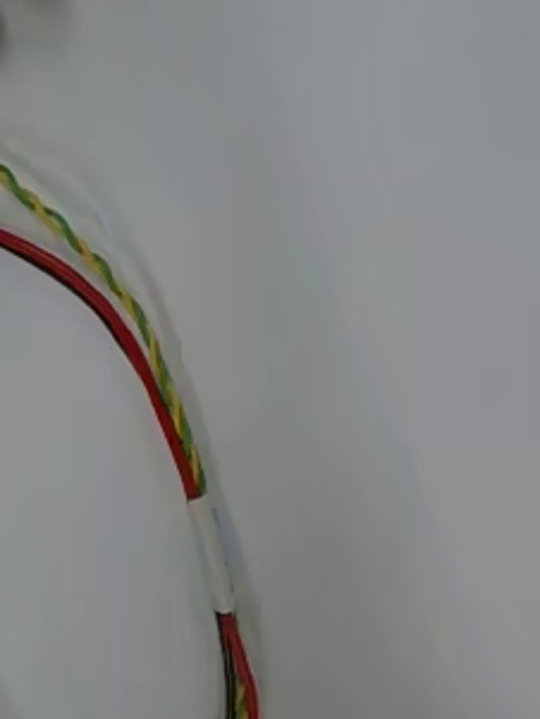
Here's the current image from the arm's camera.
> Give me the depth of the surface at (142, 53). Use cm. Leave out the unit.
15.8
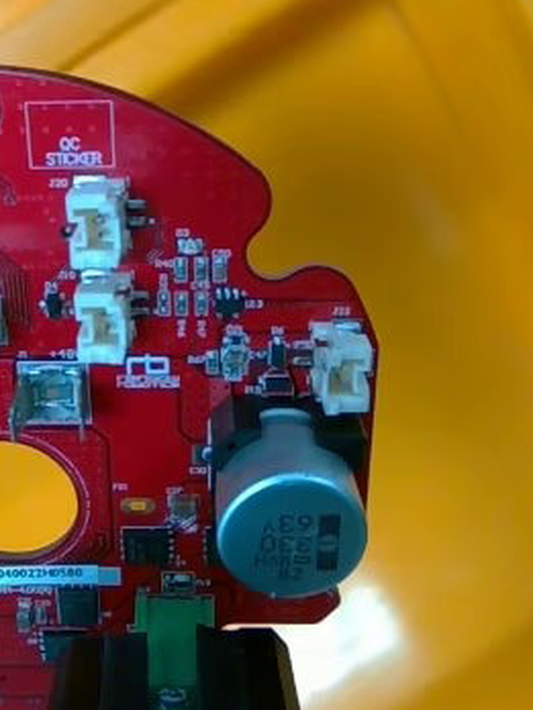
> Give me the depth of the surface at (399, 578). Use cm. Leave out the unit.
29.6
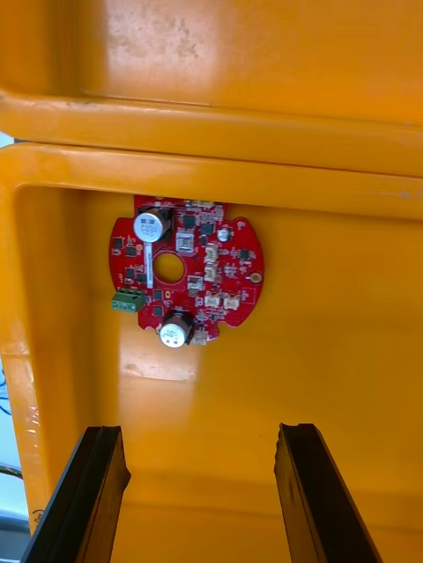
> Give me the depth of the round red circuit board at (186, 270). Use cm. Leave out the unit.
19.9
